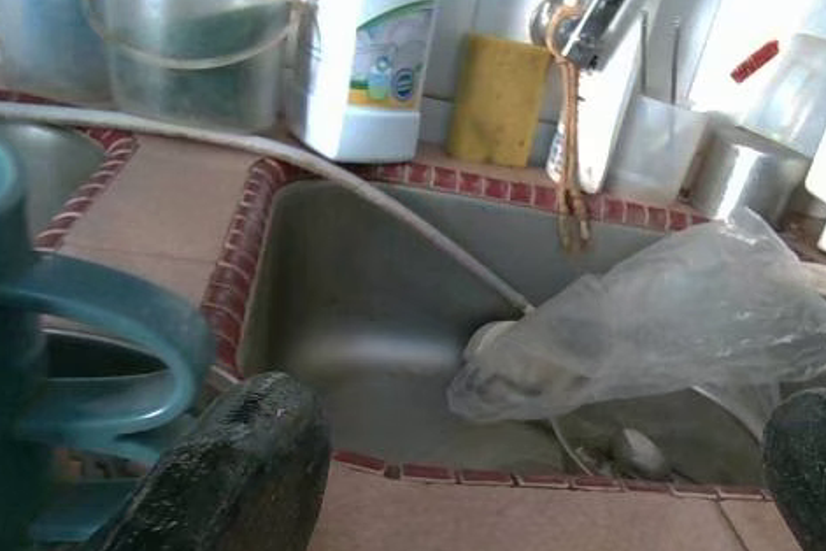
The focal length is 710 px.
The teal mug stays put; if you carried the yellow sponge there, would you move it right or left across the image?
[A] left
[B] right
[A] left
Is the teal mug closer to the camera or farther from it than the yellow sponge?
[A] farther
[B] closer
[B] closer
Which vertical direction in the frame gets the teal mug over to the yellow sponge?
[A] up
[B] down
[A] up
Does the yellow sponge come in wider than 1.2 inches?
[A] Yes
[B] No
[A] Yes
